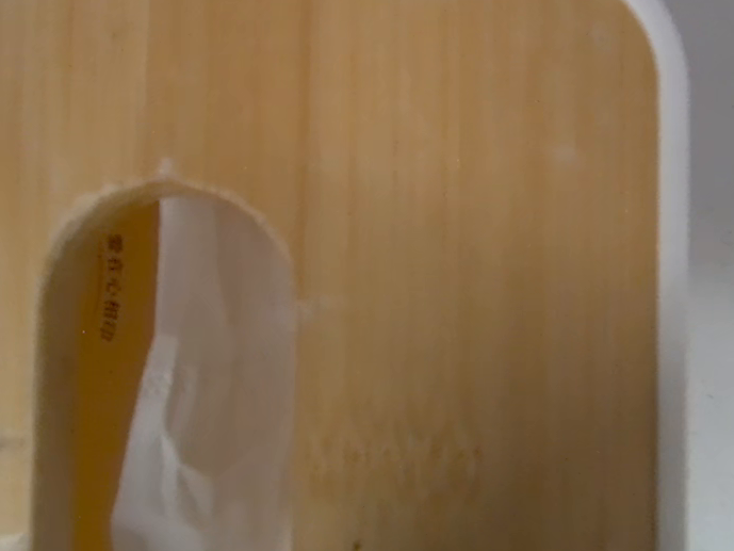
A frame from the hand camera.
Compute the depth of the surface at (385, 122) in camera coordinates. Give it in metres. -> Its depth is about 0.092 m.
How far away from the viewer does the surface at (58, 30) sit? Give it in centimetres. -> The depth is 10.0 cm.
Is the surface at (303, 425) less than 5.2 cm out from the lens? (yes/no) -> no
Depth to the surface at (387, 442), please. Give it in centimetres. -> 8.7 cm, roughly.
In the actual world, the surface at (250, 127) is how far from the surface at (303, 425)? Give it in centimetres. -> It's about 3.6 cm.
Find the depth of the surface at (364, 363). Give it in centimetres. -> Roughly 8.9 cm from the viewpoint.
